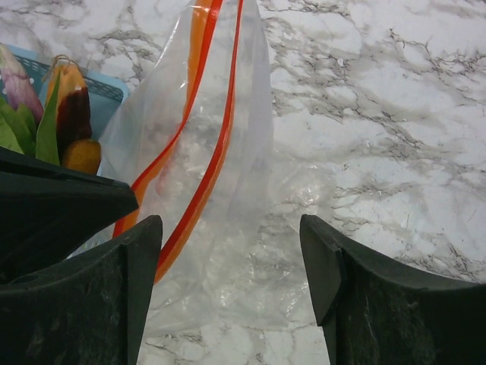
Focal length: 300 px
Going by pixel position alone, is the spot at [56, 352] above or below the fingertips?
Below

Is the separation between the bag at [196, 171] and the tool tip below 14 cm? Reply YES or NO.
NO

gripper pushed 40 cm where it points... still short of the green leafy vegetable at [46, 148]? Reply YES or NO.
NO

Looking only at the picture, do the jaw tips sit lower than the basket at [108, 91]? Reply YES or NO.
YES

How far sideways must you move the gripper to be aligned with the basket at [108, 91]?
Left: 17.7 cm

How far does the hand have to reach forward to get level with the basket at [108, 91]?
~28.4 cm

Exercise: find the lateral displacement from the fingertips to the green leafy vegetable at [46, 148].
Left: 22.3 cm

